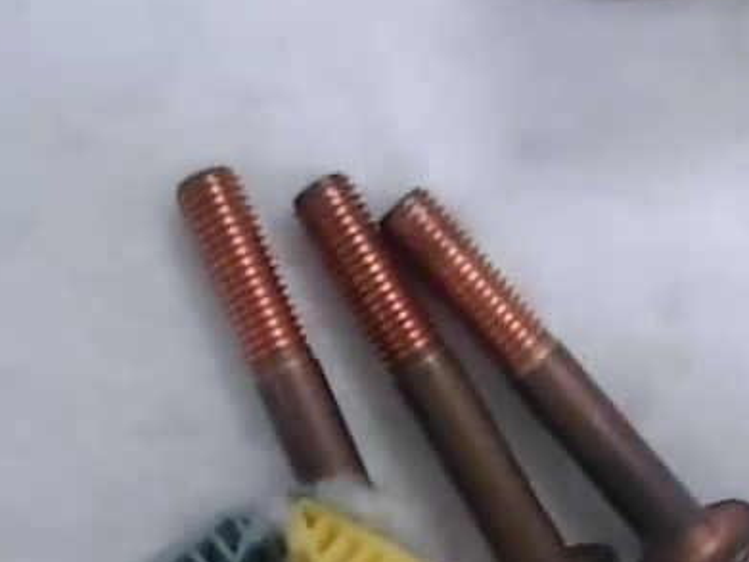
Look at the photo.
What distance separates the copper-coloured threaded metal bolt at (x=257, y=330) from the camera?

Approximately 12.1 cm.

